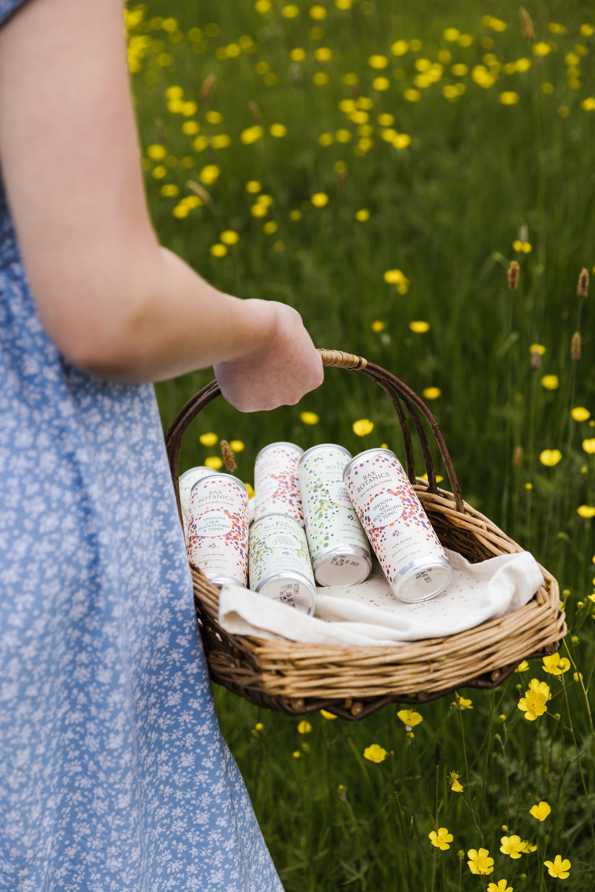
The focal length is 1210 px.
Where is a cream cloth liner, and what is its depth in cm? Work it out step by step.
Pixel: (384, 611)
Edge pixels: (224, 627), (542, 582)
Span in the image = sqrt((542 - 224)^2 + (627 - 582)^2) = 321 px
Actual span: about 26.0 cm
Distance = focal length * actual span / span in the image = 1210 * 26.0 / 321 = 98.0 cm
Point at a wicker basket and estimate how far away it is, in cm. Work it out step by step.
Pixel: (380, 665)
Edge pixels: (201, 633), (551, 577)
Span in the image = sqrt((551 - 201)^2 + (633 - 577)^2) = 354 px
Actual span: about 27.3 cm
Distance = focal length * actual span / span in the image = 1210 * 27.3 / 354 = 93.3 cm
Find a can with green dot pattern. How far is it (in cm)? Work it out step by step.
Pixel: (332, 518)
Edge pixels: (318, 447), (346, 584)
Span in the image = sqrt((346 - 318)^2 + (584 - 447)^2) = 140 px
Actual span: about 12.7 cm
Distance = focal length * actual span / span in the image = 1210 * 12.7 / 140 = 109.8 cm
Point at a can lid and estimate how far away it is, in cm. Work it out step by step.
Pixel: (219, 478)
Edge pixels: (197, 480), (245, 484)
Span in the image = sqrt((245 - 197)^2 + (484 - 480)^2) = 48 px
Actual span: about 4.4 cm
Distance = focal length * actual span / span in the image = 1210 * 4.4 / 48 = 110.9 cm
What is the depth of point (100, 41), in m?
0.765
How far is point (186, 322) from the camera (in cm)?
81.7
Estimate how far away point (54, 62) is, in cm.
75.3
